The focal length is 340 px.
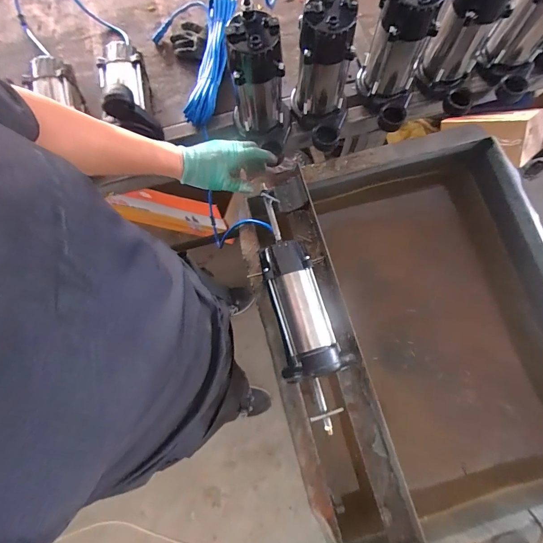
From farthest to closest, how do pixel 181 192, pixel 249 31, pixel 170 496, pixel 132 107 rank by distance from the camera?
1. pixel 170 496
2. pixel 181 192
3. pixel 132 107
4. pixel 249 31

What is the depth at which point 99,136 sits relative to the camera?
48.3 cm

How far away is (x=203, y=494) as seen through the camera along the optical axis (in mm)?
1274

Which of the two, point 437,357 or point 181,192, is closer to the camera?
point 437,357

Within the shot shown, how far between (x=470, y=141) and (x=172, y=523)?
1482 mm

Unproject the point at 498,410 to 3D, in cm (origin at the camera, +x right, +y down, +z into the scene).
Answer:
(48.2, 29.5, 72.3)

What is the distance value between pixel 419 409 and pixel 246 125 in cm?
71.2

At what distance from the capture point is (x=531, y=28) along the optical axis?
63.2cm

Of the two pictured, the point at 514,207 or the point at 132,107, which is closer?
the point at 132,107

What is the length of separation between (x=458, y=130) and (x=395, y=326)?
18.12 inches

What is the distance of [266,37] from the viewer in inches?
20.67

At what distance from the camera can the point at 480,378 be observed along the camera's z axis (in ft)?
2.477

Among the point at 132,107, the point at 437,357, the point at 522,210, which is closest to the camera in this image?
the point at 132,107

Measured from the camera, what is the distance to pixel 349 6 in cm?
51.7

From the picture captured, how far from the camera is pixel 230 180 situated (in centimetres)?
58.4

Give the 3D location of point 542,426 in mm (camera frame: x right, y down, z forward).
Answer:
(550, 312, 688)

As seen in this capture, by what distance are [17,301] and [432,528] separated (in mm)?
759

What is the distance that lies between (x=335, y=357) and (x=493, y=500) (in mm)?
496

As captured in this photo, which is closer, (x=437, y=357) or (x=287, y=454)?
(x=437, y=357)

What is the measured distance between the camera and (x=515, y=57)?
70.9 cm

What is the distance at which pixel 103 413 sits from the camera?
0.262 meters

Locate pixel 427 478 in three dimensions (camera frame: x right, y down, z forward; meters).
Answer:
(0.321, 0.423, 0.703)

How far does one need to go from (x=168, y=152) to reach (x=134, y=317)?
0.317m
